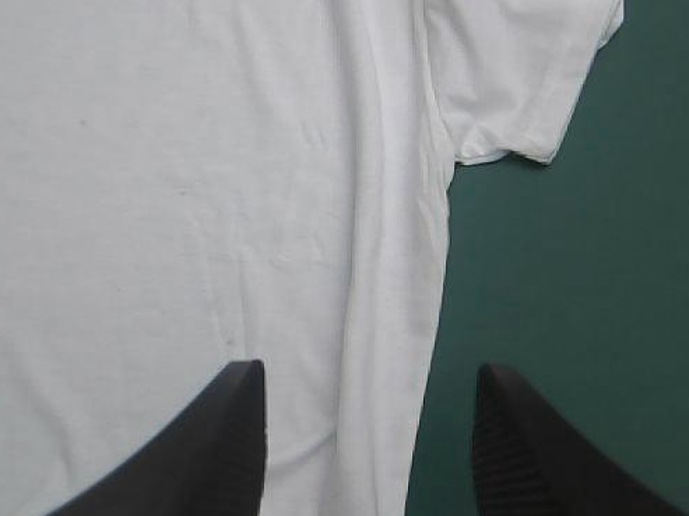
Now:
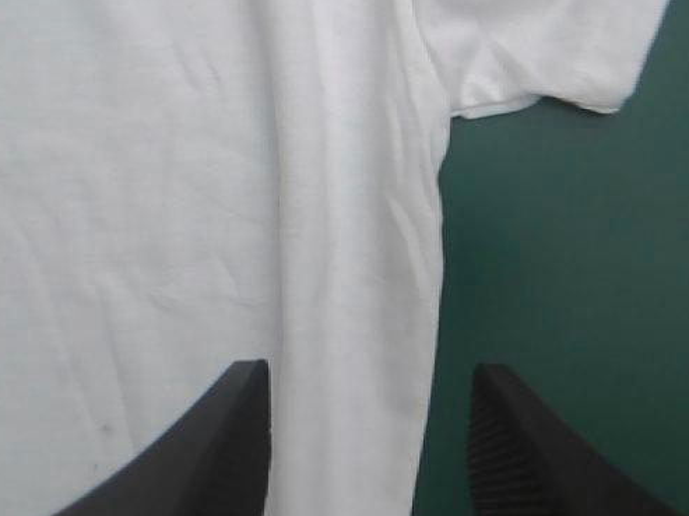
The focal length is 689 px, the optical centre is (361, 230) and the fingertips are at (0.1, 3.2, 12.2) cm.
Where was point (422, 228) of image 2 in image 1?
[437, 216]
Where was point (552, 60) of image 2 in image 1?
[512, 132]
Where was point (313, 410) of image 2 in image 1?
[365, 331]
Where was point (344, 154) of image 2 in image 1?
[393, 181]
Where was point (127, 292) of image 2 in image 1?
[255, 257]
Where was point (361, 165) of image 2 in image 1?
[403, 187]
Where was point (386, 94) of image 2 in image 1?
[419, 144]
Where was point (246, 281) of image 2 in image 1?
[328, 253]
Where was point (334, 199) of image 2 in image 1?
[386, 206]
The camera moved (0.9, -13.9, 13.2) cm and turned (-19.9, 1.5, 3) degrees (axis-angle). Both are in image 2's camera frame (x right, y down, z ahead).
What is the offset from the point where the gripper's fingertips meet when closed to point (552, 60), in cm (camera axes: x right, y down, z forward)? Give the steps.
In image 1: (512, 132)
Lens distortion: small
With the camera's turn undone = (512, 132) rotated by (19.9, -1.5, -3) degrees = (498, -144)
Parallax in y = -144 - 60 = -204 px
Pixels from centre = -144 - 230 = -374 px
Depth = (focal length * move down - pixels from centre * move ahead) / parallax = (689 * (-13.9) - (-374) * 13.2) / (-204) = (-9577.1 - (-4936.8)) / (-204) = -4640.3 / (-204) = 22.7 cm
Right of the camera = (x - centre x) * depth / focal length = (552 - 361) * 22.7 / 689 = 6.3 cm
Down from the camera = (y - centre y) * depth / focal length = (60 - 230) * 22.7 / 689 = -5.6 cm
From the fingertips = (right, down, depth) - fingertips = (6.3, -5.6, 22.7) - (0.1, 3.2, 12.2) = (6.2, -8.8, 10.5) cm
Is that point where the fingertips would close? no
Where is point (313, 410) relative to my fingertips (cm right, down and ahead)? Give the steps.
In image 1: (365, 331)
Lens distortion: small
With the camera's turn undone = (365, 331) rotated by (19.9, -1.5, -3) degrees = (346, 89)
Parallax in y = 89 - 410 = -321 px
Pixels from centre = 89 - 230 = -141 px
Depth = (focal length * move down - pixels from centre * move ahead) / parallax = (689 * (-13.9) - (-141) * 13.2) / (-321) = (-9577.1 - (-1861.2)) / (-321) = -7715.9 / (-321) = 24.0 cm
Right of the camera = (x - centre x) * depth / focal length = (313 - 361) * 24.0 / 689 = -1.7 cm
Down from the camera = (y - centre y) * depth / focal length = (410 - 230) * 24.0 / 689 = 6.3 cm
From the fingertips = (right, down, depth) - fingertips = (-1.7, 6.3, 24.0) - (0.1, 3.2, 12.2) = (-1.8, 3.1, 11.8) cm
Is that point where the fingertips would close? no
